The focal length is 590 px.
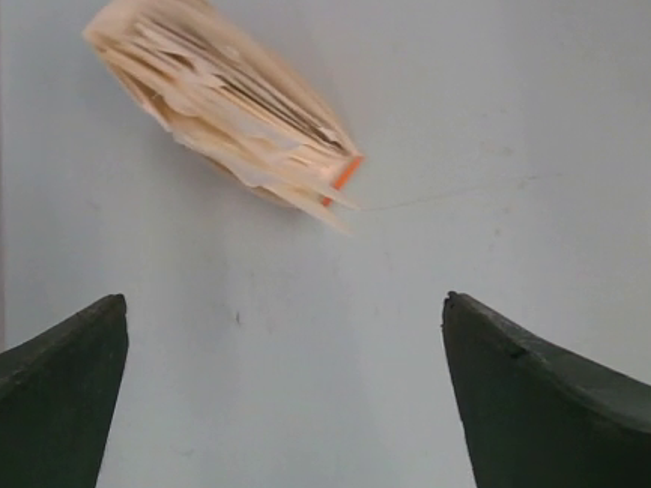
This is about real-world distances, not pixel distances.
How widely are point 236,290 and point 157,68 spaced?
0.517 feet

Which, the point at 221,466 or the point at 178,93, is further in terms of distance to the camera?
the point at 221,466

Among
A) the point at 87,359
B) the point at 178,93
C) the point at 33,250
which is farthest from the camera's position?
the point at 33,250

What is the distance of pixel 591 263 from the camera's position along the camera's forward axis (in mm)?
377

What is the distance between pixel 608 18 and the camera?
1.292ft

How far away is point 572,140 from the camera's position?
15.22 inches

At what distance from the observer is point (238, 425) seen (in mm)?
385

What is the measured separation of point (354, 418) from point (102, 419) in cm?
27.0

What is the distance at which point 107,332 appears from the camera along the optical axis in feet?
0.430

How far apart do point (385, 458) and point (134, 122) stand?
287 millimetres

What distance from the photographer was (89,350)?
119 mm

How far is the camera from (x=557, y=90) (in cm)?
39.1

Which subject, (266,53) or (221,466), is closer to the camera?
(266,53)

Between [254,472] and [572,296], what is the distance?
0.231 meters

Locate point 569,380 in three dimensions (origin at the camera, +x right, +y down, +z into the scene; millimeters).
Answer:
(38, 21, 93)

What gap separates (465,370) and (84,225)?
343mm

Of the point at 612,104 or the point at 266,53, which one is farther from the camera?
the point at 612,104

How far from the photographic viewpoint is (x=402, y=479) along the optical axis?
372 millimetres

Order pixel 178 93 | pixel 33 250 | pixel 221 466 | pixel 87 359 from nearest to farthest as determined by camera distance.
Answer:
pixel 87 359 → pixel 178 93 → pixel 221 466 → pixel 33 250

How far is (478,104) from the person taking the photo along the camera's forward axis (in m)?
0.395

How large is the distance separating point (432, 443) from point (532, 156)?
19.5 centimetres

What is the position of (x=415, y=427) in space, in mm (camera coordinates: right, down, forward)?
(56, 116, 375)

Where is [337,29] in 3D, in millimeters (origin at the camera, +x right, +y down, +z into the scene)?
(8, -150, 409)
